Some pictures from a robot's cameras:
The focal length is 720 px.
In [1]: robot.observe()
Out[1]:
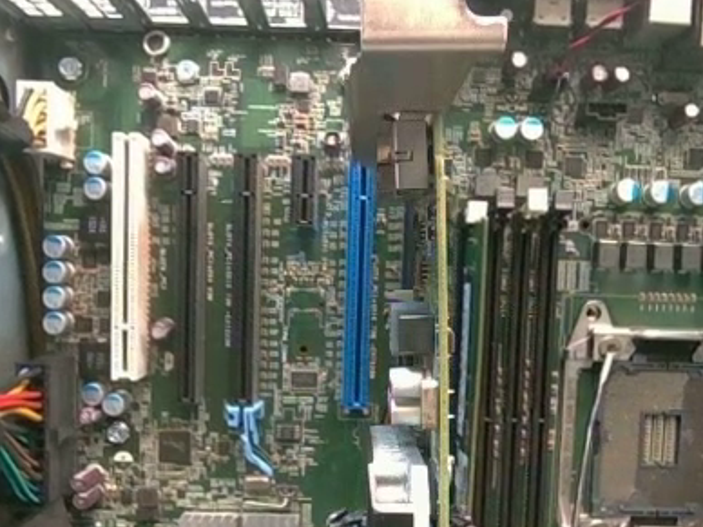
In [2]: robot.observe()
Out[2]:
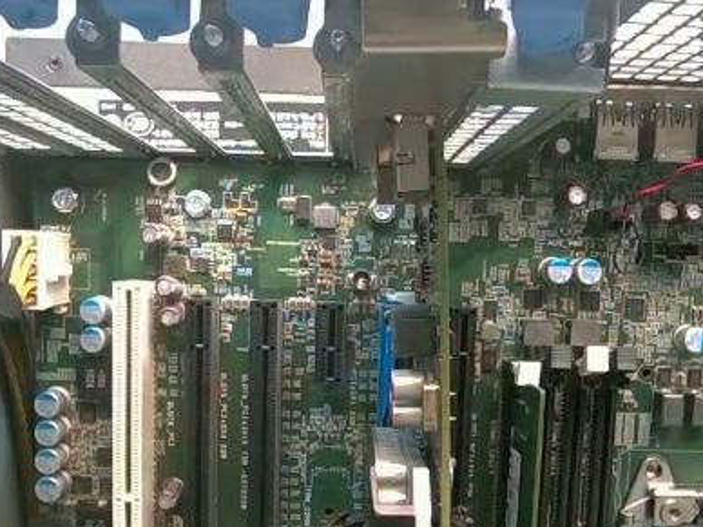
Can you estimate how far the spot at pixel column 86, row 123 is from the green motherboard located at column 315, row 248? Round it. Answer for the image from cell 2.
Around 8 centimetres, point to point.
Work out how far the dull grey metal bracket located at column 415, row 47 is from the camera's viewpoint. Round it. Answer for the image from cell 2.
Around 12 centimetres.
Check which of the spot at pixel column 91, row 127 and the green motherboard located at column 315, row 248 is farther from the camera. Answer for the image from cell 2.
It's the green motherboard located at column 315, row 248.
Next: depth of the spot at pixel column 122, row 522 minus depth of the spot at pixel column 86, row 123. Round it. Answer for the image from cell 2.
That's about 4 centimetres.
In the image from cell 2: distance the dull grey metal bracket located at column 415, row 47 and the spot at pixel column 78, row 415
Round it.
I'd say 17 centimetres.
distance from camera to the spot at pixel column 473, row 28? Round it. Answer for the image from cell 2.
About 12 centimetres from the camera.
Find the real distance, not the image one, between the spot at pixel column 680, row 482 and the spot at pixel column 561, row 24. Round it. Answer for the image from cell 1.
About 17 centimetres apart.
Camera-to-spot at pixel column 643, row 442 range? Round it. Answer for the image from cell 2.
It's roughly 23 centimetres from the lens.
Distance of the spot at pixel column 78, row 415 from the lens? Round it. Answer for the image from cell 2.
I'd say 23 centimetres.
